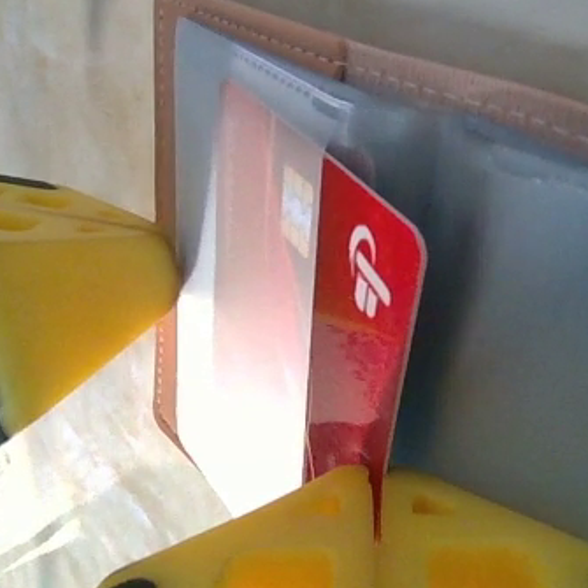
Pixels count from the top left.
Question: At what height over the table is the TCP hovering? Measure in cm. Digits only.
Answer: 1.7

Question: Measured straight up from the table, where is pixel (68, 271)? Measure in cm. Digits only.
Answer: 3.2

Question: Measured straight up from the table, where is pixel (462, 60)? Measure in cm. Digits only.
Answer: 0.0

